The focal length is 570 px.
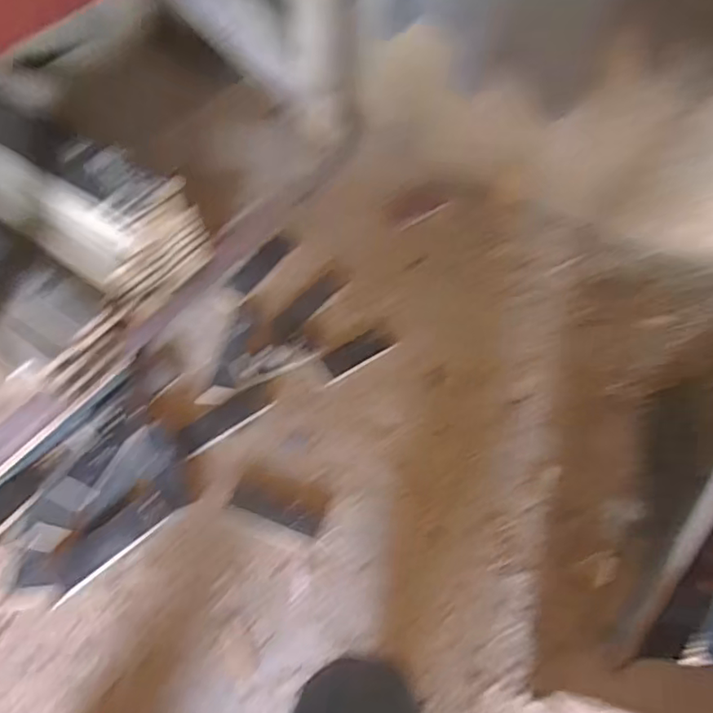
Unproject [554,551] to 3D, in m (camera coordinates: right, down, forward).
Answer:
(0.290, 0.287, 0.842)

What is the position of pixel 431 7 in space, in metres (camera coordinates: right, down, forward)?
(0.123, -0.570, 0.937)

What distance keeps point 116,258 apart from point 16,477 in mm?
367

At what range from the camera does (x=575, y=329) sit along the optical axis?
100.6 centimetres

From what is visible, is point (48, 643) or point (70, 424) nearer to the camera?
point (48, 643)

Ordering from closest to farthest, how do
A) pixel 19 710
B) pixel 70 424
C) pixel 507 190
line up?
1. pixel 19 710
2. pixel 70 424
3. pixel 507 190

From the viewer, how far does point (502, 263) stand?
1099 millimetres

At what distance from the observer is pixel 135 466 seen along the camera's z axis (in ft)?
2.837

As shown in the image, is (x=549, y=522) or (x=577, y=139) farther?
(x=577, y=139)

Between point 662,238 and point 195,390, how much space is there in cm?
83.8

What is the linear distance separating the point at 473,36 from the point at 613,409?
66.8 centimetres

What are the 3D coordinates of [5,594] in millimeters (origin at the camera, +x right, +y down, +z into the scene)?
(-481, 326, 786)

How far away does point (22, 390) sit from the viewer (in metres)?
0.799

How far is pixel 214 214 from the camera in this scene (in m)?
0.988

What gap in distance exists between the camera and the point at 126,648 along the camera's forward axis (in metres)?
0.755

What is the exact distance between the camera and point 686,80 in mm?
854

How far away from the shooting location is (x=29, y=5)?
52.6 cm

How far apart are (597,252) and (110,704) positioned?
104.0 centimetres

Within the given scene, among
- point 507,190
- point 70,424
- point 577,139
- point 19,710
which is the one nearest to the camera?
point 19,710

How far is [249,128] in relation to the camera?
3.422ft

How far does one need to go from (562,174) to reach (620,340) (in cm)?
31.3

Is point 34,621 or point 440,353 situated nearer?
point 34,621

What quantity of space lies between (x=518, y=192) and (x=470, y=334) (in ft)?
0.968
